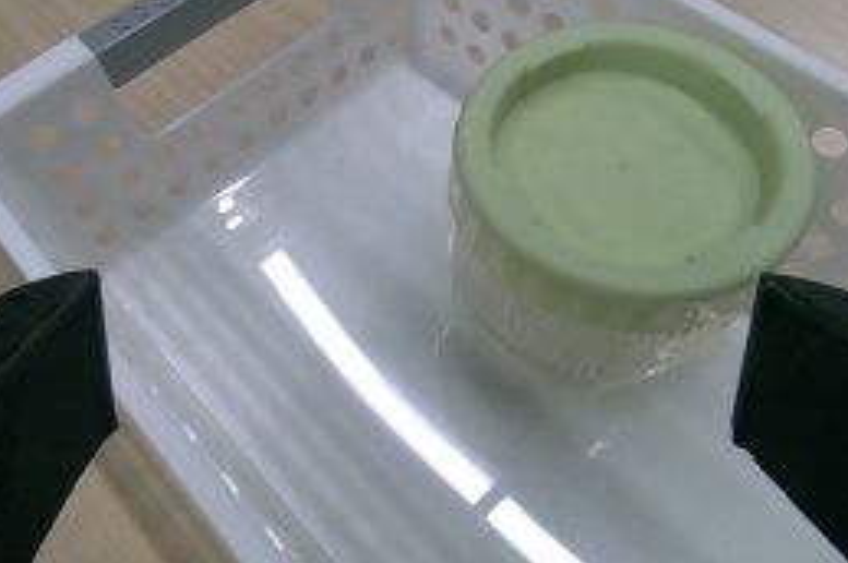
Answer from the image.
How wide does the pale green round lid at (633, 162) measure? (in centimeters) Something like 8 cm.
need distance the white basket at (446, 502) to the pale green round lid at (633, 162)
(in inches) The distance is about 4 in.
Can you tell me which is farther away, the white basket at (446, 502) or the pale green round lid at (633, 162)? It would be the white basket.
